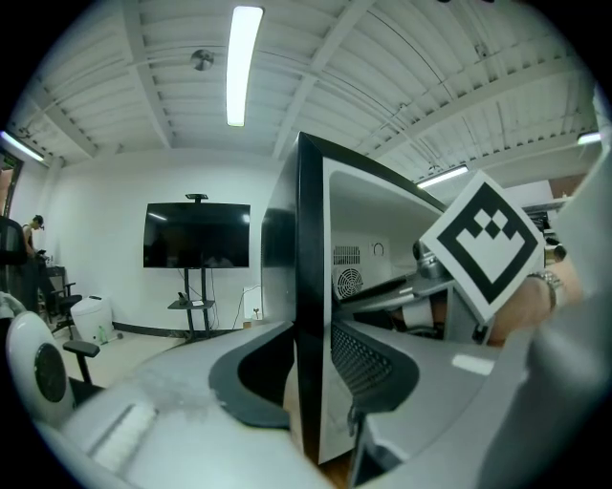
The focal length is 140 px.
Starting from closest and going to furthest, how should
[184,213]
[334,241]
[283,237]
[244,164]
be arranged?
1. [283,237]
2. [334,241]
3. [184,213]
4. [244,164]

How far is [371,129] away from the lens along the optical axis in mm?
1672

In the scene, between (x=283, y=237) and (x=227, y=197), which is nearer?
(x=283, y=237)

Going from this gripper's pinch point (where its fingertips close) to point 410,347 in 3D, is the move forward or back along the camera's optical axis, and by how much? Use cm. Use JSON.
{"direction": "back", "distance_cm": 5.6}

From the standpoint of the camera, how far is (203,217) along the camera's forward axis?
135.1 centimetres

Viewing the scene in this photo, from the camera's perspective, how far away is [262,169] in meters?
2.081

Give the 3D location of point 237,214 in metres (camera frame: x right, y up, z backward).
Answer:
(-0.813, 0.381, -1.484)

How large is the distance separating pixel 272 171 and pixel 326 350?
8.261 feet

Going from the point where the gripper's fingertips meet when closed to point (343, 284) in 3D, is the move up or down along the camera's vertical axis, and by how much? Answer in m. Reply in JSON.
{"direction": "down", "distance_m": 0.036}

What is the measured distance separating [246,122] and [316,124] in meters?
0.971

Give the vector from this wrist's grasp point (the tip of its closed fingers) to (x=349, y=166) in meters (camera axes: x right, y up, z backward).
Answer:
(0.029, 0.132, -0.015)

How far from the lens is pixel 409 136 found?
1481 millimetres

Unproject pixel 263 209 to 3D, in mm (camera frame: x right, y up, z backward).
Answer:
(-693, 571, -2018)

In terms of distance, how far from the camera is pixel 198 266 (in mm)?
1308

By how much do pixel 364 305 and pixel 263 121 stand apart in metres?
2.345

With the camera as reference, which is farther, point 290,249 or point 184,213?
point 184,213

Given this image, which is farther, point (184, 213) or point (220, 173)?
point (220, 173)

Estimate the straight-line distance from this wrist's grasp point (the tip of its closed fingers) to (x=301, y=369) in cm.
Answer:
6.0

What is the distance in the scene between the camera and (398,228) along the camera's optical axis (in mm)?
347

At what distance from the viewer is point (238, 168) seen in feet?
6.329

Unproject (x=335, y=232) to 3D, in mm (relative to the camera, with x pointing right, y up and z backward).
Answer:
(61, 41, -361)

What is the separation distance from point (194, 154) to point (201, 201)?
3.379ft

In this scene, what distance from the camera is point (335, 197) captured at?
6.70 inches

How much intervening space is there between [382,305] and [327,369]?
83mm

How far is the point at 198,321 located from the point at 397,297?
2283 mm

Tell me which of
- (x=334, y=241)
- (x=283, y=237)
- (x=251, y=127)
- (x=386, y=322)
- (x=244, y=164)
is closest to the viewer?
(x=386, y=322)

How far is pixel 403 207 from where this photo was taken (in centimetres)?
19.7
